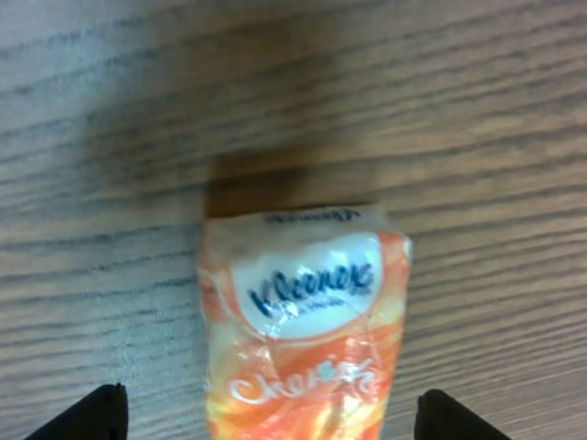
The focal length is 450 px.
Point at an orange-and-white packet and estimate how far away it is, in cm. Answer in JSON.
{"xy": [303, 269], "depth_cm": 10.1}
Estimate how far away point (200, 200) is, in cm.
12.1
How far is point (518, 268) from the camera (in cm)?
15.0
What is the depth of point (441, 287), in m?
0.149
